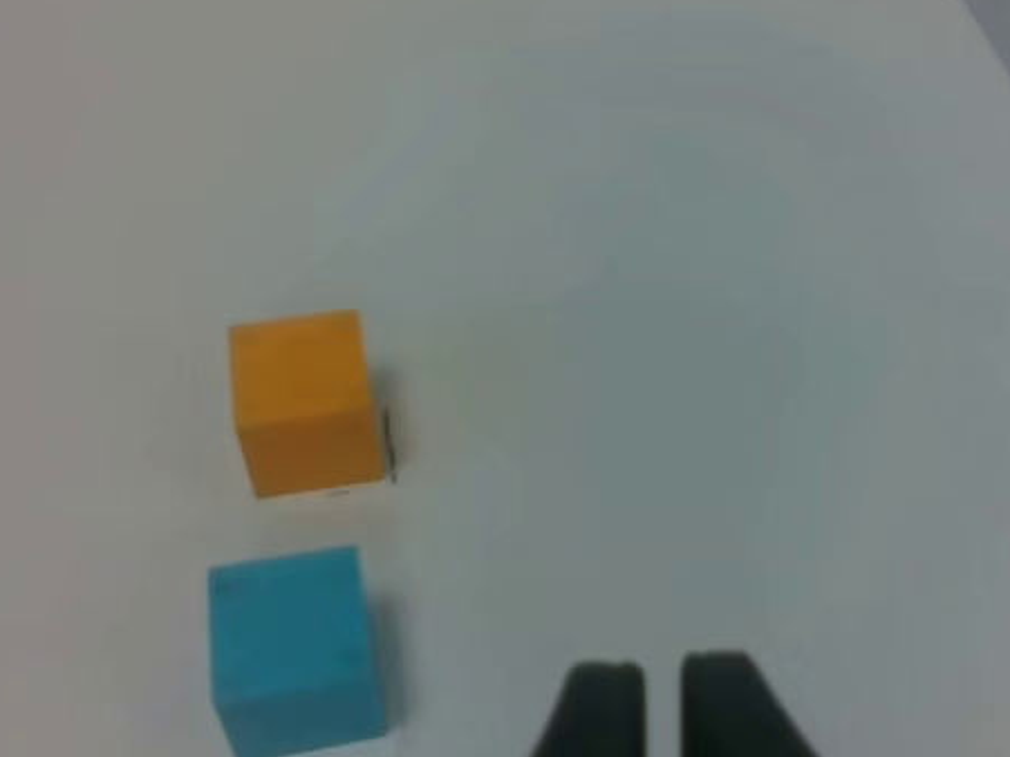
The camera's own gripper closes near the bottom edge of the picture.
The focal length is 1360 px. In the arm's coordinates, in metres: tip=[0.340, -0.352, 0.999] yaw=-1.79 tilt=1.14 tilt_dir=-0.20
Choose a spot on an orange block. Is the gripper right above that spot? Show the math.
Orange block: pixel (303, 415)
Going straight down, the gripper lands: below the picture
Offset right in the picture: about -0.090 m
Offset up in the picture: about 0.211 m
Picture right, in the arm's axes = (cos(yaw), sin(yaw)) = (cos(-1.79), sin(-1.79)) = (-0.217, -0.976)
Picture up, in the arm's axes = (-sin(yaw), cos(yaw)) = (0.976, -0.217)
Move = offset right * picture right + offset up * picture up = -0.090 * (-0.217, -0.976) + 0.211 * (0.976, -0.217) = (0.225, 0.042) m
Goal = tip + move = (0.340, -0.352) + (0.225, 0.042) = (0.565, -0.310) m
Distance to move = sqrt(0.225^2 + 0.042^2) = 0.229 m
Lined up (within 0.02 m)? 0.229 >= 0.02, so no
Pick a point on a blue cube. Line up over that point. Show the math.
Blue cube: pixel (294, 666)
Going straight down, the gripper lands: below the picture
Offset right in the picture: about -0.083 m
Offset up in the picture: about 0.130 m
Picture right, in the arm's axes = (cos(yaw), sin(yaw)) = (cos(-1.79), sin(-1.79)) = (-0.217, -0.976)
Picture up, in the arm's axes = (-sin(yaw), cos(yaw)) = (0.976, -0.217)
Move = offset right * picture right + offset up * picture up = -0.083 * (-0.217, -0.976) + 0.130 * (0.976, -0.217) = (0.145, 0.053) m
Goal = tip + move = (0.340, -0.352) + (0.145, 0.053) = (0.485, -0.299) m
Distance to move = sqrt(0.145^2 + 0.053^2) = 0.154 m
Already lined up (within 0.02 m)? 0.154 >= 0.02, so no
